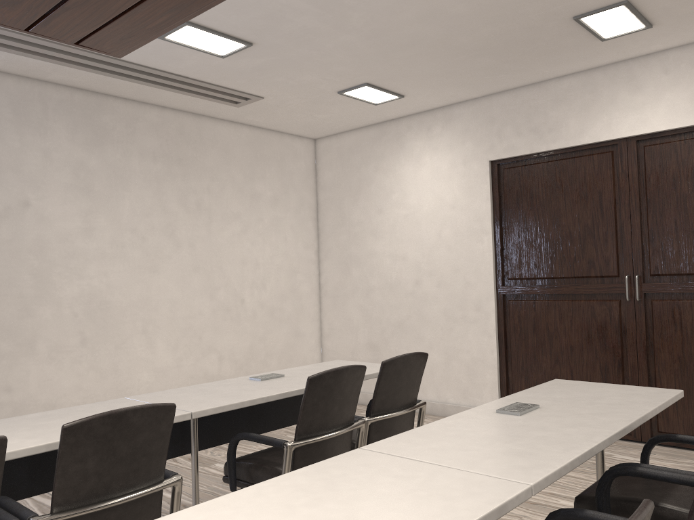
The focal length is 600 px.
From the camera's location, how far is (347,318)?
256 inches

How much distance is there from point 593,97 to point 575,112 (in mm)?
173

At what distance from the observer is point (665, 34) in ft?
13.6

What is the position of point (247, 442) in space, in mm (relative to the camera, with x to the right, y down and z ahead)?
(-826, 1507, 4965)

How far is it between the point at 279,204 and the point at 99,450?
4.71 meters

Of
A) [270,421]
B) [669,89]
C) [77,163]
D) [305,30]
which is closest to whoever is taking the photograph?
[270,421]

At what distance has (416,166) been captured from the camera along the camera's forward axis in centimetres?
591

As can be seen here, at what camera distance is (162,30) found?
270 centimetres

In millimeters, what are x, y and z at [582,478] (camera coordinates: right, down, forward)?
(1501, 1392, 3831)

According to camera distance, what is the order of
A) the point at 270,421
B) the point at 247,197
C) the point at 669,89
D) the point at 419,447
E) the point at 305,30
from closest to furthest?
1. the point at 419,447
2. the point at 270,421
3. the point at 305,30
4. the point at 669,89
5. the point at 247,197

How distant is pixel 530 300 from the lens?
17.0 ft

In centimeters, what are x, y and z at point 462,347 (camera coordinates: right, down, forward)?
(107, 81, 555)

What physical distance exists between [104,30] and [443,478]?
7.75 feet

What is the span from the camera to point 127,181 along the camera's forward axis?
5121 mm

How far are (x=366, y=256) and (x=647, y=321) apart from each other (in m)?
2.78

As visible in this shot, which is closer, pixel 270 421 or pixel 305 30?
pixel 270 421

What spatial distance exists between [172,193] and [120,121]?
750 mm

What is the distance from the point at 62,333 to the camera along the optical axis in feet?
15.3

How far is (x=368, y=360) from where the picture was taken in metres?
6.31

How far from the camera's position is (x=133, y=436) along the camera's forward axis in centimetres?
191

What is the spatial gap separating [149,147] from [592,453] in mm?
4553

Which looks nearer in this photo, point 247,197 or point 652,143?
point 652,143
